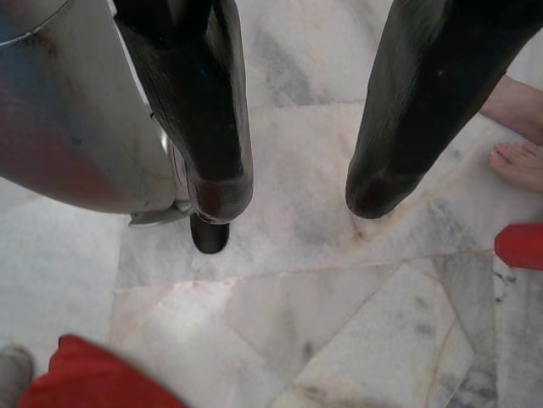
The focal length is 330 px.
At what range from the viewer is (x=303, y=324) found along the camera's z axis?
611mm

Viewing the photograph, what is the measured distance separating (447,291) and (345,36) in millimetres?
538

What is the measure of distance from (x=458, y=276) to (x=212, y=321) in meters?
0.48

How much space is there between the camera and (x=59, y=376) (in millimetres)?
507

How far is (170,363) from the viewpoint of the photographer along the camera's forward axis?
589mm

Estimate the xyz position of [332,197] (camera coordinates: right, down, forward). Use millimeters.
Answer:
(111, -19, 632)

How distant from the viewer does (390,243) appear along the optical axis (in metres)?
0.64

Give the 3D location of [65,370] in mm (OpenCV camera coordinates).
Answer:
(-325, 254, 518)

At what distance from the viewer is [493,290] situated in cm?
64.7

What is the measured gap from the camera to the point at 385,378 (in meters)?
0.61

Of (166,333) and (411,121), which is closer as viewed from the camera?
(411,121)

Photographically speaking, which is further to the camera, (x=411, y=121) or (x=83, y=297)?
(x=83, y=297)

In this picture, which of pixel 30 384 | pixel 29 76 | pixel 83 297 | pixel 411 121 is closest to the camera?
pixel 411 121

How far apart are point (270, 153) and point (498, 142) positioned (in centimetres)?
47.2

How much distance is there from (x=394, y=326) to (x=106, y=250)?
54.8 centimetres

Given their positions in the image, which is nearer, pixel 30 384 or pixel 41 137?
pixel 41 137

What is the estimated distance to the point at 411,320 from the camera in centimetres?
62.7

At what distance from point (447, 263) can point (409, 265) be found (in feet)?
0.26

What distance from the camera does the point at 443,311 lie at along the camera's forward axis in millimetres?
634

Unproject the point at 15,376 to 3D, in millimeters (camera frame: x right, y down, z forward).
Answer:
(-423, 276, 544)

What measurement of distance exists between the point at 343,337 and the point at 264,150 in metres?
0.38

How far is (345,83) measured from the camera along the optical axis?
65.1 cm

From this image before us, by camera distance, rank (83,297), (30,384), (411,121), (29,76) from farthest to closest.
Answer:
1. (83,297)
2. (30,384)
3. (29,76)
4. (411,121)
